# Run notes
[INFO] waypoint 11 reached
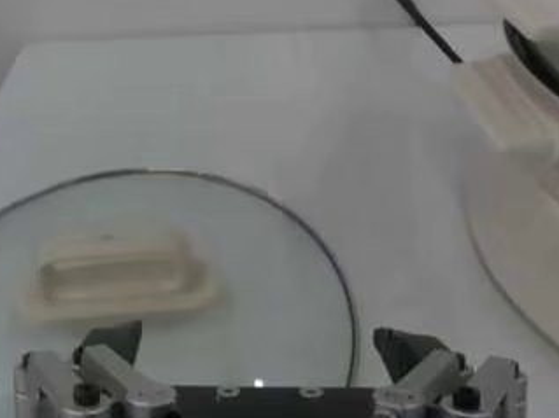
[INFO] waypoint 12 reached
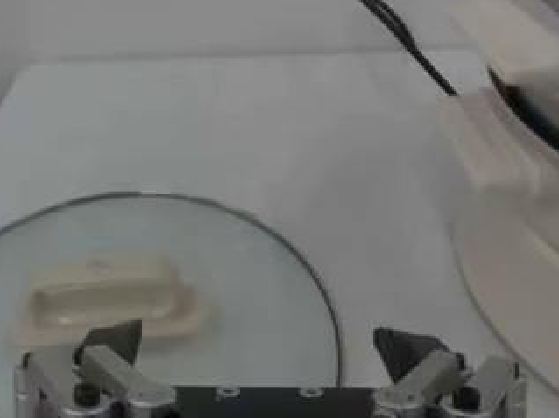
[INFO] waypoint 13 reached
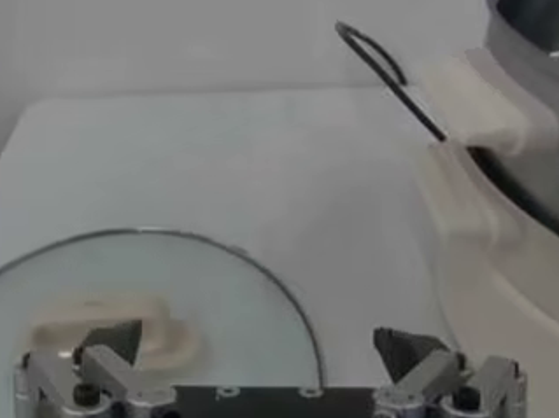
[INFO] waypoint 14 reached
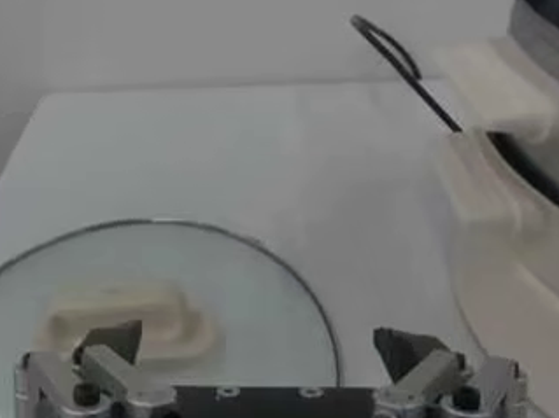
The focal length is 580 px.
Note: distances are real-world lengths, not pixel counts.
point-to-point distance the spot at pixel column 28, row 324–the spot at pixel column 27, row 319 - 6mm
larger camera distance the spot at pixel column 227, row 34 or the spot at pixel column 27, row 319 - the spot at pixel column 227, row 34
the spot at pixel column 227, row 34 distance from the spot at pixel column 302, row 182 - 216mm
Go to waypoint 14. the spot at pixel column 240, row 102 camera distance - 662mm
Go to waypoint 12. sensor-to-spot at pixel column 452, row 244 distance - 447mm
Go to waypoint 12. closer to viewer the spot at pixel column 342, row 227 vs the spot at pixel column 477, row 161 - the spot at pixel column 477, row 161
